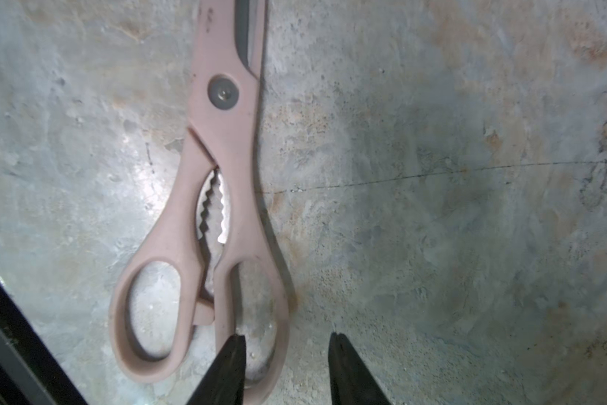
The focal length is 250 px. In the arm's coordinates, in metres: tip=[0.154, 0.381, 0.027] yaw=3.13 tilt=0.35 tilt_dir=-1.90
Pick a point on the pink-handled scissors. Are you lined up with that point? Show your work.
Pink-handled scissors: pixel (225, 151)
Going straight down, the gripper lands at: (278, 318)
Gap right in the image ≈ -0.023 m
Gap up in the image ≈ 0.070 m
Image right, in the arm's axes = (cos(yaw), sin(yaw)) = (cos(3.13), sin(3.13)) = (-1.000, 0.012)
Image up, in the arm's axes = (-sin(yaw), cos(yaw)) = (-0.012, -1.000)
Move = gap right · image right + gap up · image up = -0.023 · (-1.000, 0.012) + 0.070 · (-0.012, -1.000) = (0.022, -0.070) m
Target = tip + move = (0.154, 0.381) + (0.022, -0.070) = (0.176, 0.311) m
Length of the move = √(0.022² + (-0.070)²) = 0.073 m
Lined up (within 0.02 m)? 0.073 ≥ 0.02, so no
